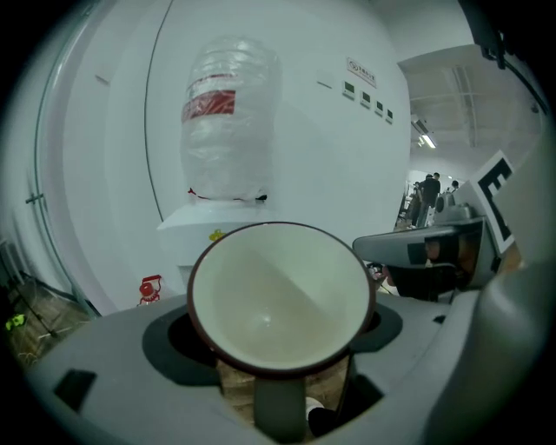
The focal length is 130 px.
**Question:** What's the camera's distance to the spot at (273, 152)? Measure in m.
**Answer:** approx. 0.496 metres

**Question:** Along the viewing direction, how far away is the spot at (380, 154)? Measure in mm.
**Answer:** approx. 672 millimetres

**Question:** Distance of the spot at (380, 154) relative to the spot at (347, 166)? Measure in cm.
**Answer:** approx. 32.5 centimetres

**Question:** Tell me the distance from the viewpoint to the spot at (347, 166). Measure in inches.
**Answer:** approx. 24.7 inches

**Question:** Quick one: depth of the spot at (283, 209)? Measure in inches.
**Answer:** approx. 23.5 inches

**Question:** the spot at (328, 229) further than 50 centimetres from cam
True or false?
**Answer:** true

